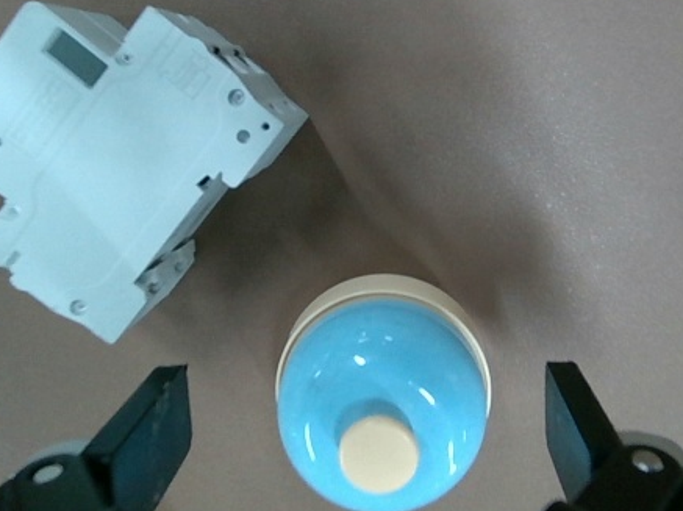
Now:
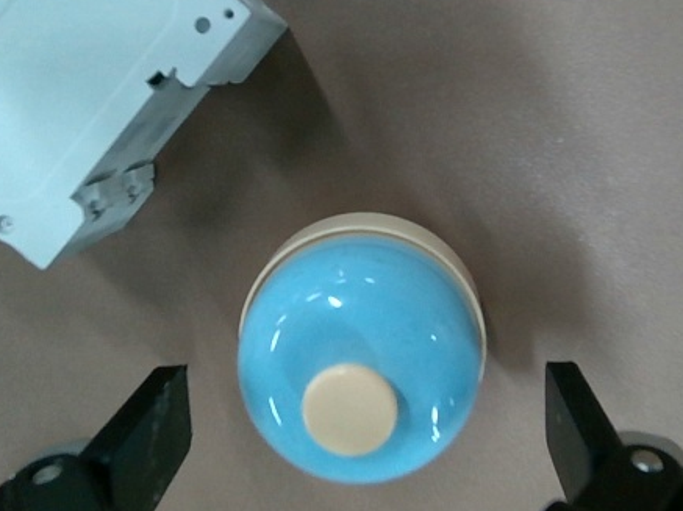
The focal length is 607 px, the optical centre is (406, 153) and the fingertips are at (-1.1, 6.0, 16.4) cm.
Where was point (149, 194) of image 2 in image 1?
[191, 264]
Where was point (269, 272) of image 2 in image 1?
[301, 331]
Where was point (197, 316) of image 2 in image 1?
[236, 368]
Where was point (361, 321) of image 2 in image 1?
[383, 376]
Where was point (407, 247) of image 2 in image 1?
[419, 307]
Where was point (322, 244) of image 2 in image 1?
[346, 307]
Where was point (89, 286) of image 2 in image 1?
[141, 346]
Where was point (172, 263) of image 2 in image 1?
[212, 318]
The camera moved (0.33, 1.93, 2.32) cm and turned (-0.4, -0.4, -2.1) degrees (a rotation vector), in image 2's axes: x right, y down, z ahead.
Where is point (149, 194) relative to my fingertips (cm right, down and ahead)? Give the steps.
In image 1: (191, 264)
Lens distortion: small
Corrected for the turn = (191, 264) rotated by (0.4, 0.4, 2.1) degrees = (192, 252)
Disparity in y = 252 - 194 = 58 px
Pixels from centre = 252 - 153 = 99 px
Depth = (focal length × move down - pixels from centre × move ahead) / disparity = (607 × 1.93 - 99 × 2.32) / 58 = (1171.51 - 229.68) / 58 = 941.83 / 58 = 16.2 cm
Right of the camera = (x - centre x) × depth / focal length = (149 - 406) × 16.2 / 607 = -6.9 cm
Down from the camera = (y - centre y) × depth / focal length = (194 - 153) × 16.2 / 607 = 1.1 cm
Offset = (right, down, depth) - fingertips = (-6.9, 1.1, 16.2) - (-1.1, 6.0, 16.4) = (-5.8, -4.9, -0.2) cm
Between the fingers? no
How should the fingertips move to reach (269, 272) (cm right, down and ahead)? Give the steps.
In image 1: (301, 331)
Lens distortion: small
Corrected for the turn = (301, 331) rotated by (0.4, 0.4, 2.1) degrees = (299, 322)
Disparity in y = 322 - 272 = 50 px
Pixels from centre = 322 - 153 = 169 px
Depth = (focal length × move down - pixels from centre × move ahead) / disparity = (607 × 1.93 - 169 × 2.32) / 50 = (1171.51 - 392.08) / 50 = 779.43 / 50 = 15.6 cm
Right of the camera = (x - centre x) × depth / focal length = (269 - 406) × 15.6 / 607 = -3.5 cm
Down from the camera = (y - centre y) × depth / focal length = (272 - 153) × 15.6 / 607 = 3.1 cm
Offset = (right, down, depth) - fingertips = (-3.5, 3.1, 15.6) - (-1.1, 6.0, 16.4) = (-2.4, -2.9, -0.8) cm
Between the fingers? no
